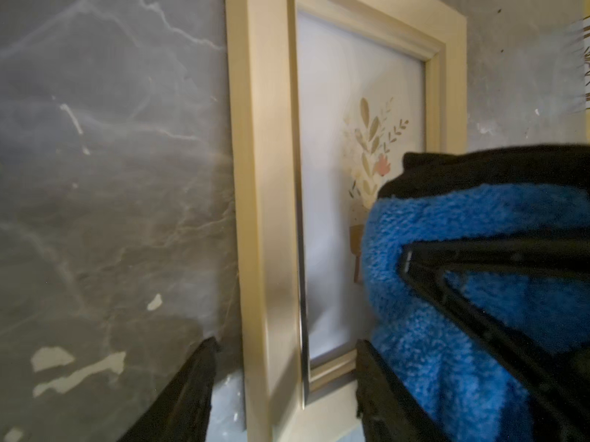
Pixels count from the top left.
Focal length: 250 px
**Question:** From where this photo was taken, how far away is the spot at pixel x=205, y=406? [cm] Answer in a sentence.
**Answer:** Seen from the camera, the spot at pixel x=205, y=406 lies at a depth of 8.4 centimeters.

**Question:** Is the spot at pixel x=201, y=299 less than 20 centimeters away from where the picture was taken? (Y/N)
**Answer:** Y

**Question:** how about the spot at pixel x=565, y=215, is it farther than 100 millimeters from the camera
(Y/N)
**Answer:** N

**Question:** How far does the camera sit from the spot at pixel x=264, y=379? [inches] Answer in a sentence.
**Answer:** The spot at pixel x=264, y=379 has a depth from the camera of 3.8 inches.

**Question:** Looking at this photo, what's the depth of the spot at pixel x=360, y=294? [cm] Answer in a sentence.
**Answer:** The distance from the camera to the spot at pixel x=360, y=294 is 14.0 centimeters.

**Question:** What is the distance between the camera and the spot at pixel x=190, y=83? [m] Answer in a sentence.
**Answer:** In this image, the depth of the spot at pixel x=190, y=83 is roughly 0.089 meters.

